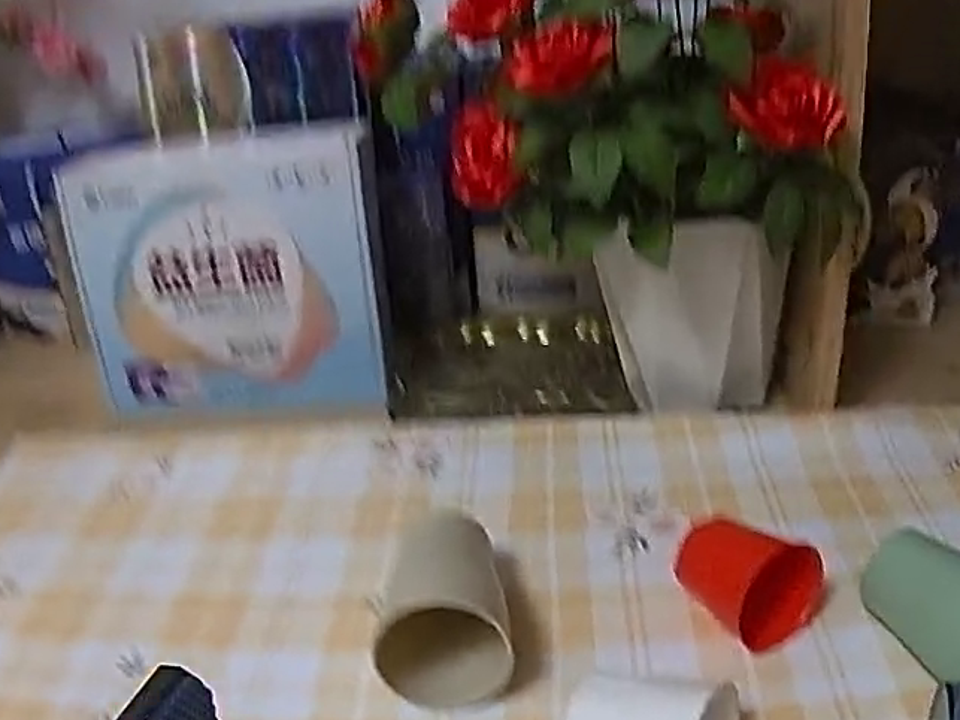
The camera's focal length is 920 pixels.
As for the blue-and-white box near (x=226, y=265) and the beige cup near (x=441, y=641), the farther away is the blue-and-white box.
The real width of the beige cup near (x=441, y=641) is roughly 6 centimeters.
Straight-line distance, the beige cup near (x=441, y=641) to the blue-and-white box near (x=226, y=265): 41 centimeters.
